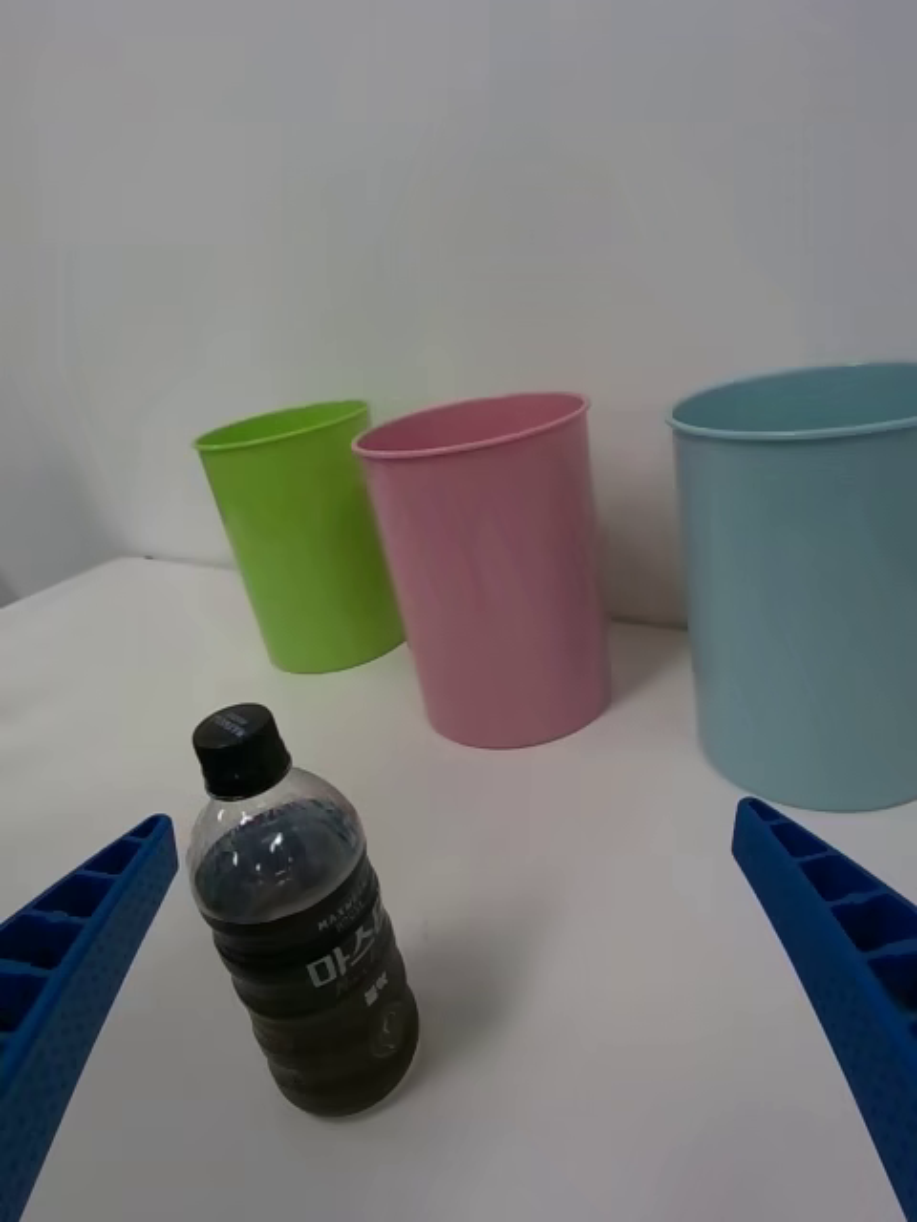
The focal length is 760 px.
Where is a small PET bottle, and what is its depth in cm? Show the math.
Position in the image: (300, 921)
Edges: (213, 934), (379, 884)
Apparent size = sqrt((379 - 213)**2 + (934 - 884)**2) = 173 px
Actual size ~ 6.5 cm
Distance from the camera = focal length * actual size / apparent size = 760 * 6.5 / 173 = 28.6 cm
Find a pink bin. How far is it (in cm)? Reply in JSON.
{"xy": [490, 566], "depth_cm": 47.4}
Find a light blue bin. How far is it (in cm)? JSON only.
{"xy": [812, 583], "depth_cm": 37.0}
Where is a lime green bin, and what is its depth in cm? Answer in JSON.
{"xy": [300, 535], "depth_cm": 63.7}
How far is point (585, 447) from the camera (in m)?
0.48
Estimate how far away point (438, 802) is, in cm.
49.5
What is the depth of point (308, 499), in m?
0.63
